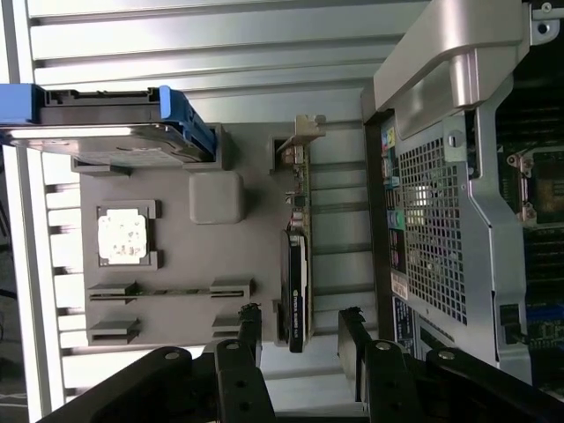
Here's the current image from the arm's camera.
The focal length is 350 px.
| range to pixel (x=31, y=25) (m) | 0.331 |
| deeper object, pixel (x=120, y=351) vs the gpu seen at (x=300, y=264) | pixel (x=120, y=351) |
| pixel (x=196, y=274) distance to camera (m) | 0.328 |
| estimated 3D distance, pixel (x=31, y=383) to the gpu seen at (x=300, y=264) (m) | 0.301 |
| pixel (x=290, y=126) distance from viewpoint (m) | 0.327 |
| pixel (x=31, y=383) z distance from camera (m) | 0.336 |
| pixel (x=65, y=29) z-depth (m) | 0.331 |
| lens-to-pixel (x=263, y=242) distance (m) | 0.330 |
